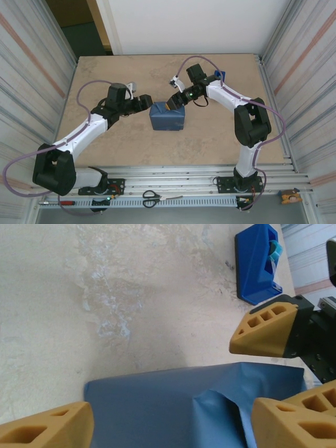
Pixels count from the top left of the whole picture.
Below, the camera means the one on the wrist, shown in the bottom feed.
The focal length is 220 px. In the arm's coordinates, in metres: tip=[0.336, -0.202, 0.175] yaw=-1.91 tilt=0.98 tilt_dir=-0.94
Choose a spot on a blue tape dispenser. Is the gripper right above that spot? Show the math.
Blue tape dispenser: pixel (259, 264)
Going straight down, the gripper lands at: (63, 401)
Offset right in the image: about 0.299 m
Offset up in the image: about 0.246 m
Image right, in the arm's axes = (cos(yaw), sin(yaw)) = (cos(-1.91), sin(-1.91)) = (-0.333, -0.943)
Image up, in the arm's axes = (-sin(yaw), cos(yaw)) = (0.943, -0.333)
Move = offset right * image right + offset up * image up = 0.299 * (-0.333, -0.943) + 0.246 * (0.943, -0.333) = (0.132, -0.364) m
Target = tip + move = (0.336, -0.202) + (0.132, -0.364) = (0.468, -0.566) m
Distance to move = sqrt(0.132^2 + (-0.364)^2) = 0.387 m
Lined up (within 0.02 m)? 0.387 >= 0.02, so no
